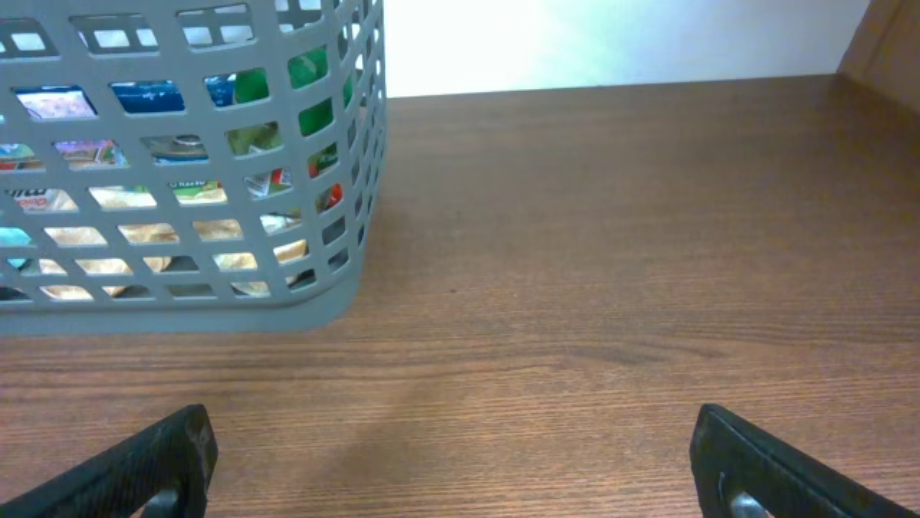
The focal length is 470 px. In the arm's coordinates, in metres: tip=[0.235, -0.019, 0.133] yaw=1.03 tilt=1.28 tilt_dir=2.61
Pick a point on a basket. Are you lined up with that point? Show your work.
Basket: at (216, 311)
Where the gripper would land if it went straight down: below the picture
Gap right in the picture ≈ -0.157 m
Gap up in the picture ≈ 0.152 m
Picture right, in the arm's axes = (cos(yaw), sin(yaw)) = (cos(1.03), sin(1.03)) = (0.515, 0.857)
Picture up, in the arm's axes = (-sin(yaw), cos(yaw)) = (-0.857, 0.515)
Move = gap right × picture right + gap up × picture up = -0.157 × (0.515, 0.857) + 0.152 × (-0.857, 0.515) = (-0.211, -0.056) m
Goal = tip + move = (0.235, -0.019) + (-0.211, -0.056) = (0.024, -0.075) m
Length of the move = √((-0.211)² + (-0.056)²) = 0.218 m
Lined up (within 0.02 m)? 0.218 ≥ 0.02, so no
